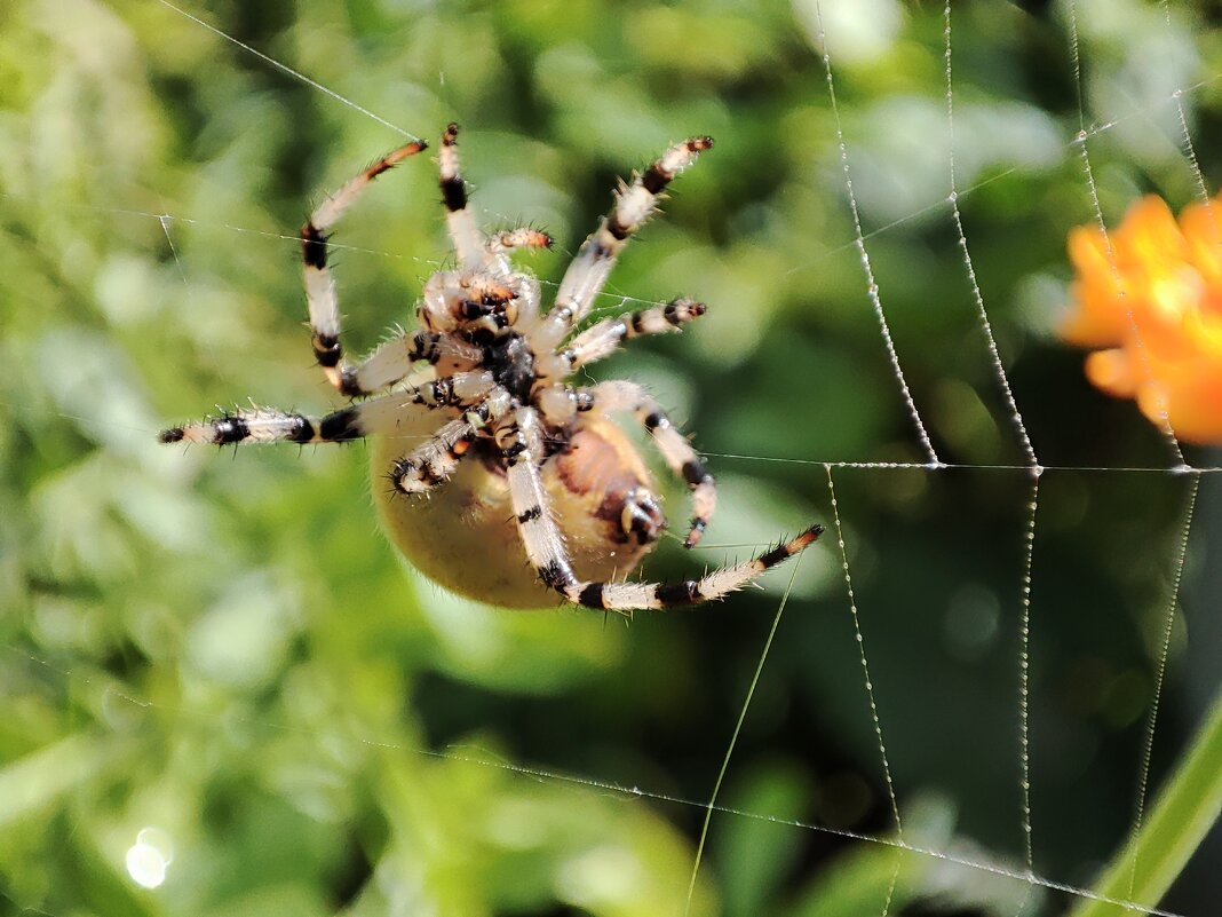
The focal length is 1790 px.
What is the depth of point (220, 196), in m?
0.118
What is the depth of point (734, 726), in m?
0.114
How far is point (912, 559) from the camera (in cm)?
11.6
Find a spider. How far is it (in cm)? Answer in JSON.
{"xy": [506, 412], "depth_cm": 8.6}
